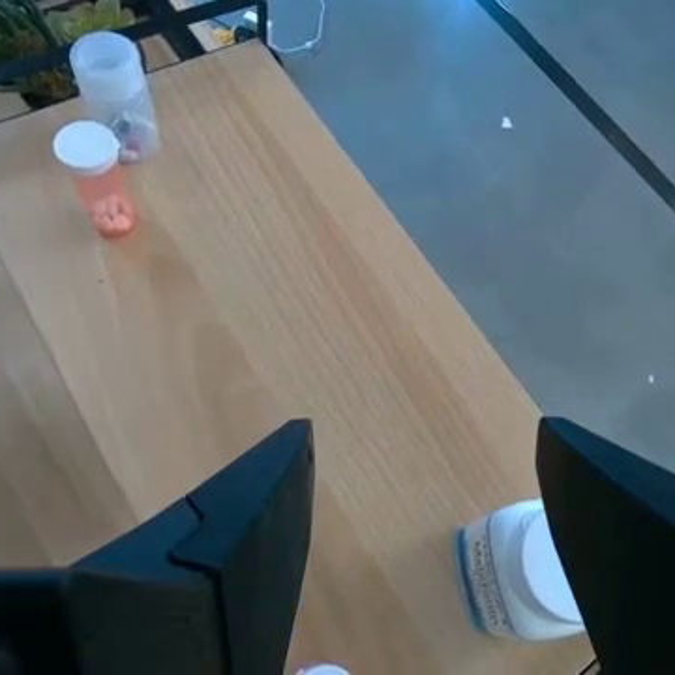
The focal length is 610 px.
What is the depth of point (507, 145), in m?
1.742
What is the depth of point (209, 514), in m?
0.070
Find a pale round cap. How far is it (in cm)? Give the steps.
Position in the image: (85, 141)
Edge pixels: (65, 126), (107, 168)
Apparent size = √((107 − 65)² + (168 − 126)²) = 59 px
Actual size ≈ 2.7 cm
Distance from the camera = focal length × actual size / apparent size = 610 × 2.7 / 59 = 27.9 cm
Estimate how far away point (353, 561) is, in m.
0.276
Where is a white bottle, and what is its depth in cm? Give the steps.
Position in the image: (105, 55)
Edge pixels: (84, 105), (147, 87)
Apparent size = √((147 − 84)² + (105 − 87)²) = 66 px
Actual size ≈ 3.4 cm
Distance from the camera = focal length × actual size / apparent size = 610 × 3.4 / 66 = 31.4 cm
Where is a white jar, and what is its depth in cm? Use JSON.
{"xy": [522, 602], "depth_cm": 21.4}
